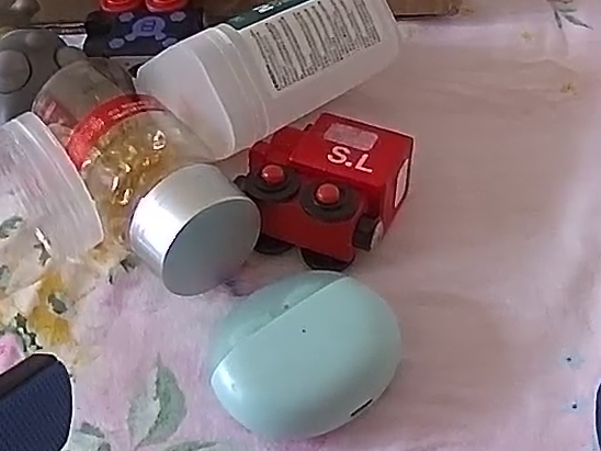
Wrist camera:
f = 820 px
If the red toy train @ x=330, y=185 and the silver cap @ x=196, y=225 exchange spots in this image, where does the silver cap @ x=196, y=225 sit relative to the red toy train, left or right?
Right
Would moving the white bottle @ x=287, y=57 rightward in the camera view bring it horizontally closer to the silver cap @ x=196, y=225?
No
